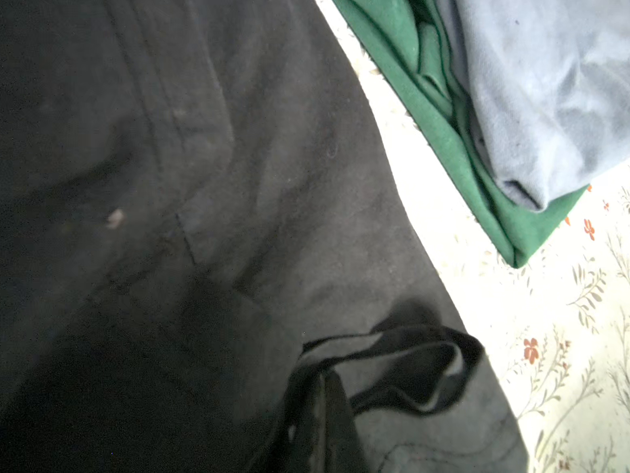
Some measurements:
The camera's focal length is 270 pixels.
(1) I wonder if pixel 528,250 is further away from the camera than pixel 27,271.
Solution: yep
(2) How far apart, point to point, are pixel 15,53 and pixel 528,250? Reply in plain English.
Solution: Roughly 0.227 meters.
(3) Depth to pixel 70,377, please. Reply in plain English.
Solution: Roughly 0.073 meters from the viewpoint.
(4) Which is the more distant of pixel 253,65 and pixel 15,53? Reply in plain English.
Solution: That would be pixel 253,65.
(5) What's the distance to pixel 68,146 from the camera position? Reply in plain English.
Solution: Depth: 0.073 meters.
